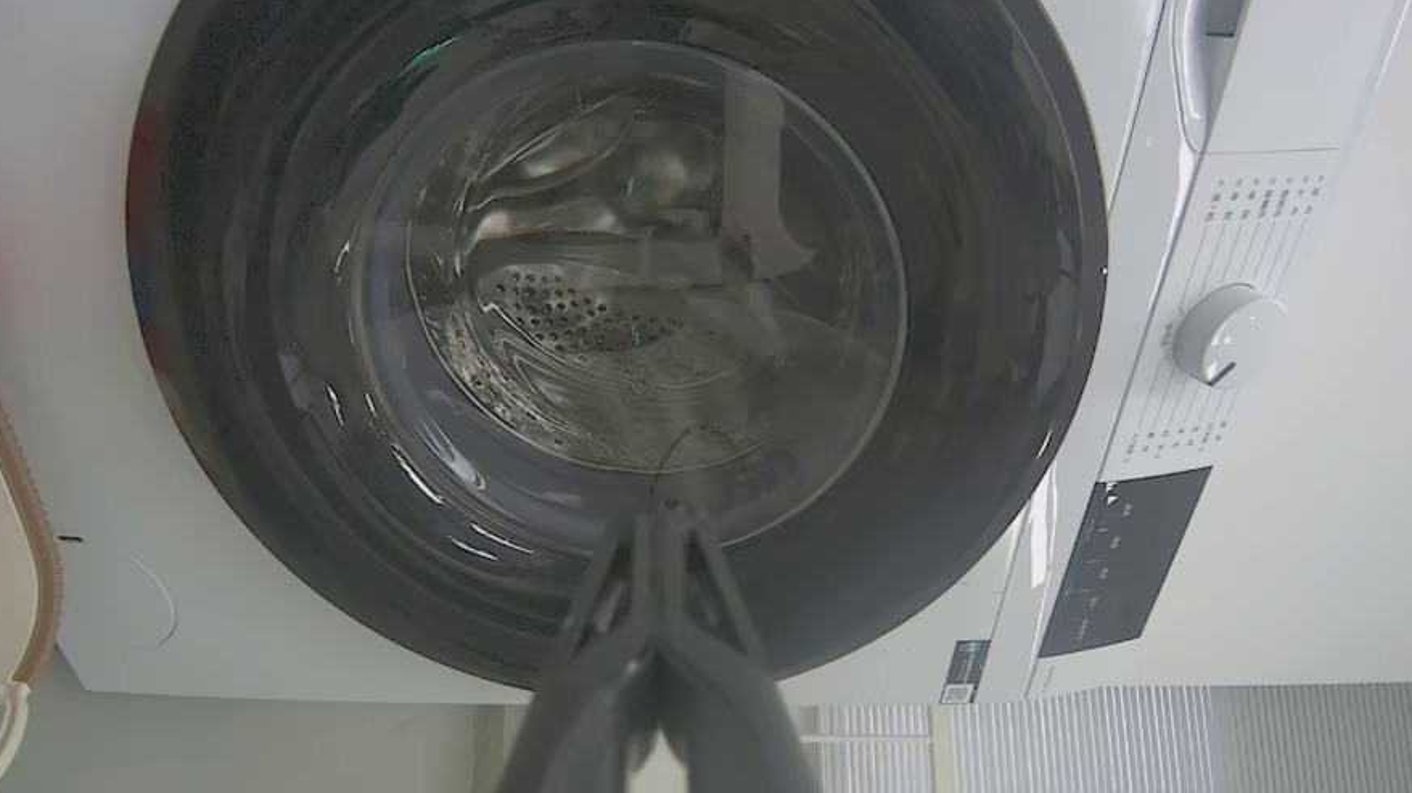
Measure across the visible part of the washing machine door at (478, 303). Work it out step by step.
Real size ≈ 47.8 cm
Endpoints: (137, 303), (1094, 303)
Size in pixels = 1094 − 137 = 957 px
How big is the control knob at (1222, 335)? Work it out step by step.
Real size ≈ 5.8 cm
Endpoints: (1198, 381), (1251, 285)
Size in pixels = √((1251 − 1198)² + (381 − 285)²) = 110 px
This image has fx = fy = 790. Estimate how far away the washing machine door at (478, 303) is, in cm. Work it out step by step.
Depth = focal length × real size ÷ size in pixels = 790 × 47.8 ÷ 957 = 39.5 cm
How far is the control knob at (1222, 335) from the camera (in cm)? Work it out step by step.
Depth = focal length × real size ÷ size in pixels = 790 × 5.8 ÷ 110 = 41.7 cm
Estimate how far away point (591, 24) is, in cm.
35.8
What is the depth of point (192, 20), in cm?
33.0
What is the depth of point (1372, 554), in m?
0.566
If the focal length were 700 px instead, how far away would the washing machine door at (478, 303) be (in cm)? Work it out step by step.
Depth = focal length × real size ÷ size in pixels = 700 × 47.8 ÷ 957 = 35.0 cm
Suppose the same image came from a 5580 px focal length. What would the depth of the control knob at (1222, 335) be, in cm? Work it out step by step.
Depth = focal length × real size ÷ size in pixels = 5580 × 5.8 ÷ 110 = 294.2 cm
